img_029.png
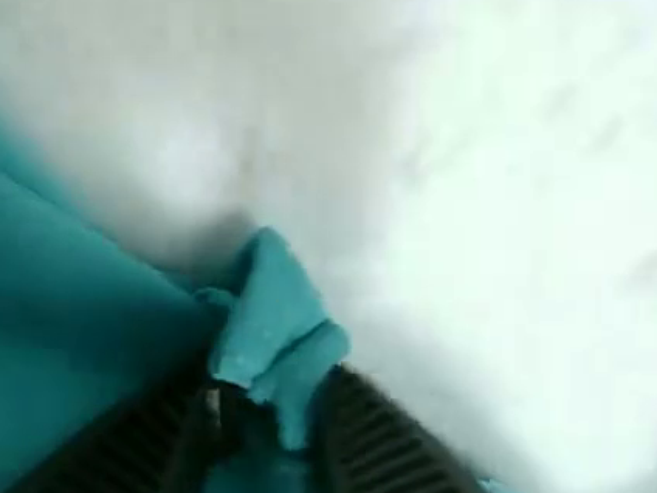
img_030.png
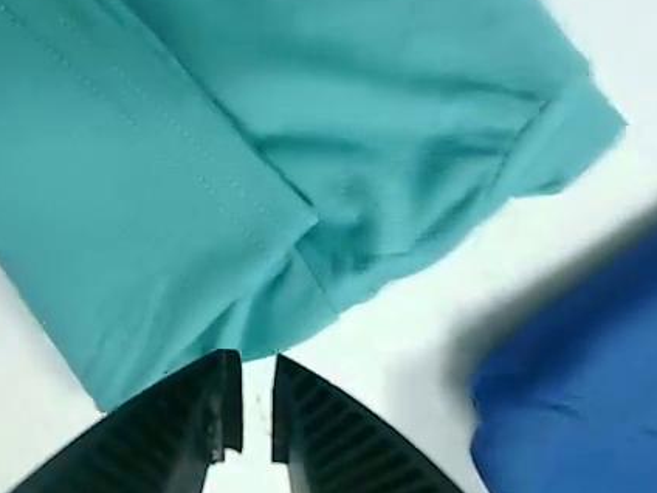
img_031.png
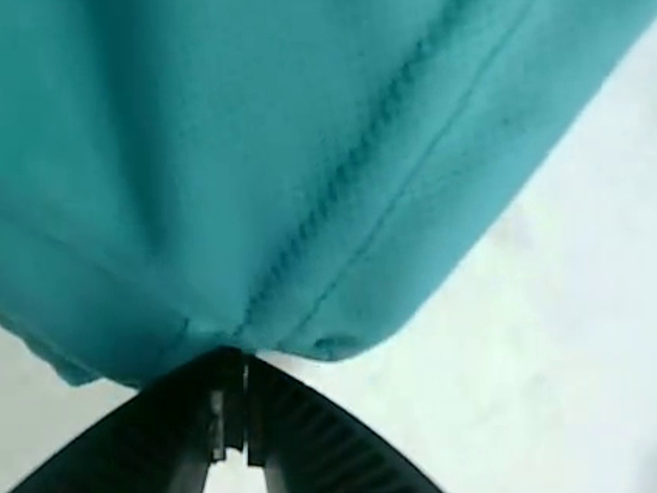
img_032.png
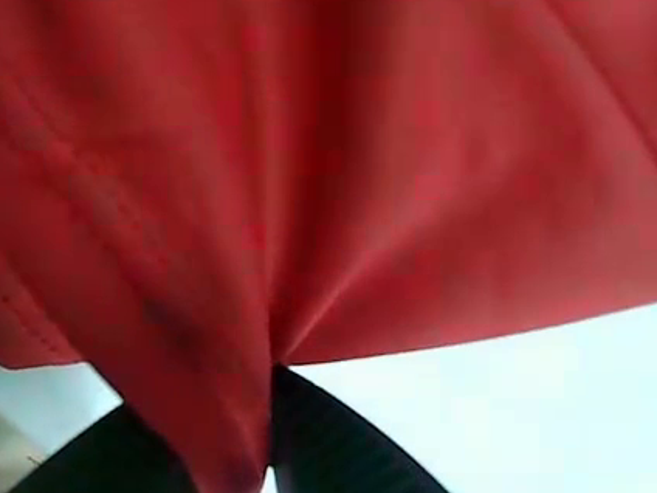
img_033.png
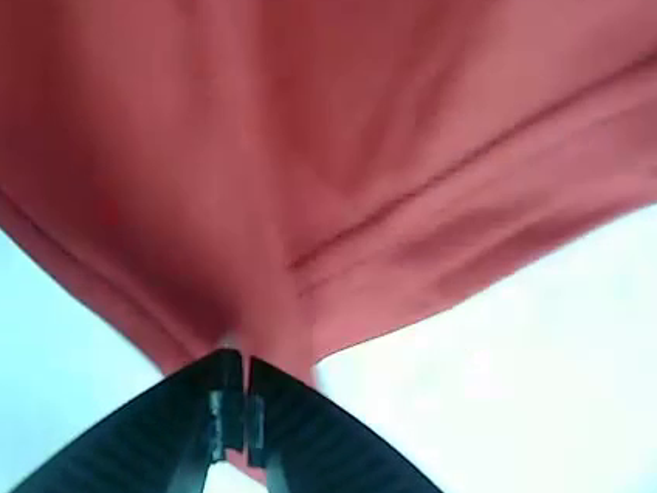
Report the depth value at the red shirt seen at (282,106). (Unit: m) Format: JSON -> {"answer_m": 0.147}
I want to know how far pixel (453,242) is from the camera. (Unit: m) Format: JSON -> {"answer_m": 0.161}
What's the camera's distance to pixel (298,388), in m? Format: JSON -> {"answer_m": 0.127}
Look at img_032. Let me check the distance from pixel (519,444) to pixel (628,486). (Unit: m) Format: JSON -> {"answer_m": 0.025}
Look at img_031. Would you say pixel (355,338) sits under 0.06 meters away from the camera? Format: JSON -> {"answer": false}
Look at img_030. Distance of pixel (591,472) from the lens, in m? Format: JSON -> {"answer_m": 0.204}
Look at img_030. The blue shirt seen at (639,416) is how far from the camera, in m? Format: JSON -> {"answer_m": 0.206}
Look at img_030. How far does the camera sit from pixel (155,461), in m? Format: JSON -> {"answer_m": 0.098}
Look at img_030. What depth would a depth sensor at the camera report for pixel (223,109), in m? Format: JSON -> {"answer_m": 0.186}
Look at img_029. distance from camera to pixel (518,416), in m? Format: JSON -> {"answer_m": 0.134}
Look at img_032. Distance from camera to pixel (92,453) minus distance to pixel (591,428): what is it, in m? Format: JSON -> {"answer_m": -0.044}
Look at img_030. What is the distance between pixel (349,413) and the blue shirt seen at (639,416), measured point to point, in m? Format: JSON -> {"answer_m": 0.128}
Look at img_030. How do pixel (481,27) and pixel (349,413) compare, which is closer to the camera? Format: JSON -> {"answer": "pixel (349,413)"}
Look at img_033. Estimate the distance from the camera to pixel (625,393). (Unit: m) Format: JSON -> {"answer_m": 0.193}
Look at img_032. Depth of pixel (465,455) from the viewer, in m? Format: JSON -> {"answer_m": 0.147}
